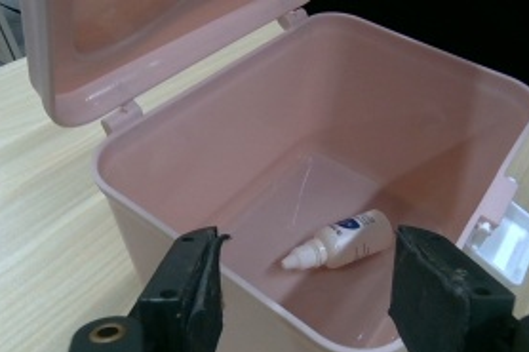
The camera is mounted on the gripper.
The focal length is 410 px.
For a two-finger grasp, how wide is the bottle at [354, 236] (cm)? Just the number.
3.0
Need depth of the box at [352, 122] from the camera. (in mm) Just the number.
332
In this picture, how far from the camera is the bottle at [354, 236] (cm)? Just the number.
29.5
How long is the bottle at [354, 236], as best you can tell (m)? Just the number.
0.089
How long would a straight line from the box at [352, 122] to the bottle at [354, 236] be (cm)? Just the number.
9.8
